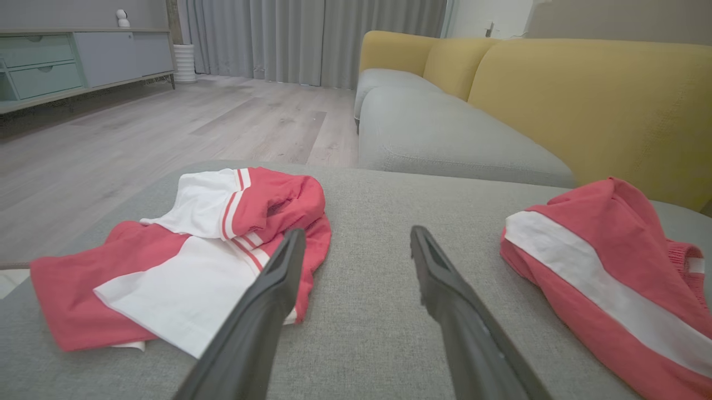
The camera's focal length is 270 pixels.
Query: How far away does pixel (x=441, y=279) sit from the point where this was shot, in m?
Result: About 0.078 m from the camera.
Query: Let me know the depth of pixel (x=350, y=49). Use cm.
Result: Depth: 334.1 cm.
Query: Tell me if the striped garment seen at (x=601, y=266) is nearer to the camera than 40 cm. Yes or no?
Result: Yes.
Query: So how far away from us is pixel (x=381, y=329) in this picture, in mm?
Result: Close to 212 mm.
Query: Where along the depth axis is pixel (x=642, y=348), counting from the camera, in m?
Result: It's about 0.193 m away.
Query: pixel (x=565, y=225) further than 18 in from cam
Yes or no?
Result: No.
